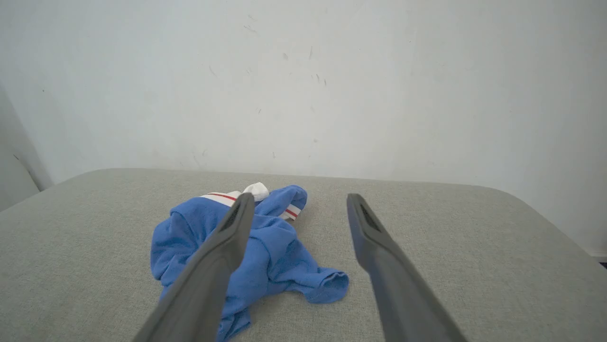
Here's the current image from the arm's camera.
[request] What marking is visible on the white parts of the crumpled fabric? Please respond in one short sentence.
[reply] The white parts bear a red stripe.
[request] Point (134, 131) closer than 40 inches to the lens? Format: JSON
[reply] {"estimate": true}
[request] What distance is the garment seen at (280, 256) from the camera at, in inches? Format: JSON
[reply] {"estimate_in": 9.6}
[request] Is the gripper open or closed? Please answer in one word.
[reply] Open
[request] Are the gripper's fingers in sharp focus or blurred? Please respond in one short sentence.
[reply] The gripper's fingers appear blurred.
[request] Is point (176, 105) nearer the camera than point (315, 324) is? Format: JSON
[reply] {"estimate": false}
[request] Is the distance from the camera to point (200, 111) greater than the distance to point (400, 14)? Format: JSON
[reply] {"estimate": true}
